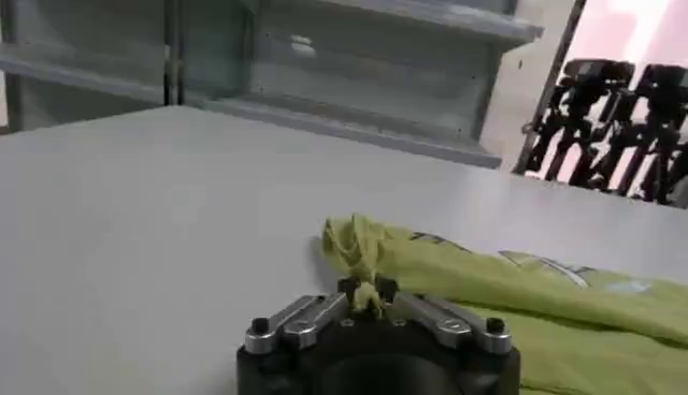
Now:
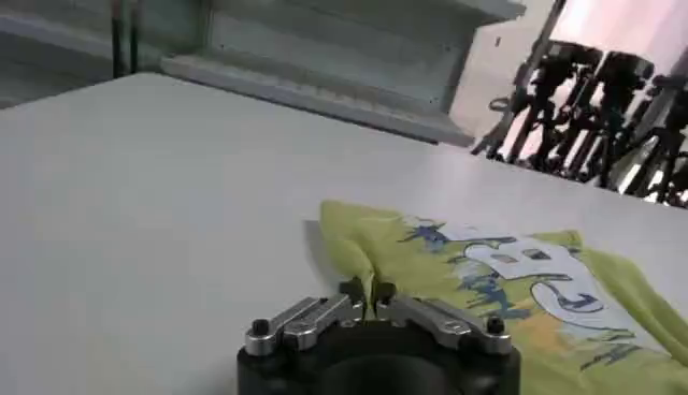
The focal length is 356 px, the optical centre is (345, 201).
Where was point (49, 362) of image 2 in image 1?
out of view
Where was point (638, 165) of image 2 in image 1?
out of view
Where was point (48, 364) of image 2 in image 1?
out of view
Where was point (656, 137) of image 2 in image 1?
out of view
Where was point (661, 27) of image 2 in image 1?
out of view
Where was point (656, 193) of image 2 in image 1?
out of view
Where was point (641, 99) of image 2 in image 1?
out of view
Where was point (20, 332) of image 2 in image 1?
out of view
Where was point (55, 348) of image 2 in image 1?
out of view
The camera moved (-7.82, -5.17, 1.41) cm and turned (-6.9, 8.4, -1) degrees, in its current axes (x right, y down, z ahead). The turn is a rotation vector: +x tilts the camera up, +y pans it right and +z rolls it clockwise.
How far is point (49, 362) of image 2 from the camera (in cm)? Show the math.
Same point in image 1: out of view, so can't triangulate
Depth ≈ 13.8 cm
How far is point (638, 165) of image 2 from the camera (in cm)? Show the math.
Same point in image 1: out of view, so can't triangulate
Depth ≈ 144.7 cm
